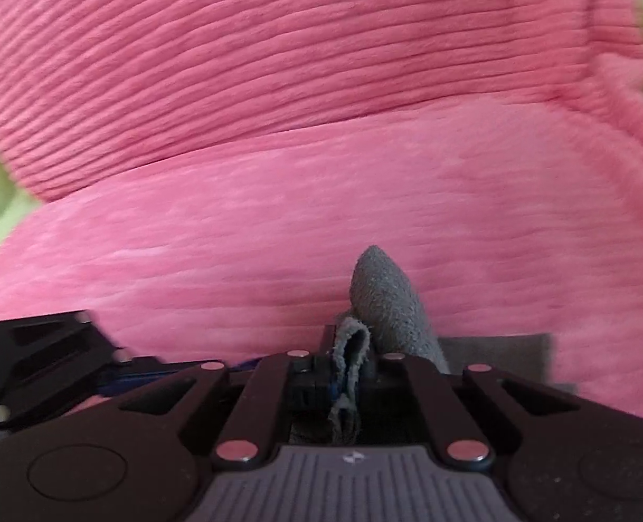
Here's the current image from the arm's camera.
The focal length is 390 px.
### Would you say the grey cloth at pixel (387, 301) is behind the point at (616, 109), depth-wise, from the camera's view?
no

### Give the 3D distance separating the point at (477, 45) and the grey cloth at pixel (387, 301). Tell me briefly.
About 322 mm, straight-line.

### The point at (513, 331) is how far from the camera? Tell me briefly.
The depth is 167 mm.

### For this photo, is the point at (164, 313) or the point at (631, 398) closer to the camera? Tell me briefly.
I'd say the point at (631, 398).

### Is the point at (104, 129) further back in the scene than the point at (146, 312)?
yes

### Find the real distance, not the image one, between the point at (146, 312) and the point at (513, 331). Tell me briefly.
Estimated: 216 mm.

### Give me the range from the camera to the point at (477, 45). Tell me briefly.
Close to 332 mm.

